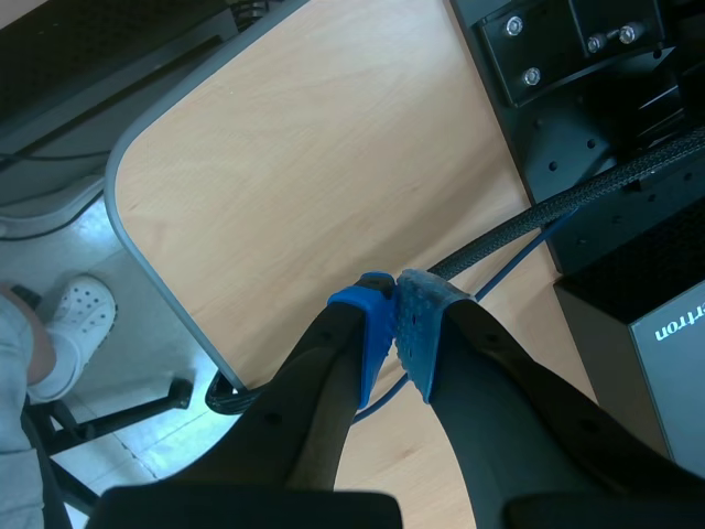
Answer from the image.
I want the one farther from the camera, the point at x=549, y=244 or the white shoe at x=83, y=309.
the white shoe at x=83, y=309
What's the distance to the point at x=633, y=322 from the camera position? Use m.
0.250 meters
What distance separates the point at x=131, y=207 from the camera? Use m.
0.252 meters
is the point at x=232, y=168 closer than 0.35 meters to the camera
yep
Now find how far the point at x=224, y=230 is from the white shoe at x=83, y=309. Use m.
0.817 meters
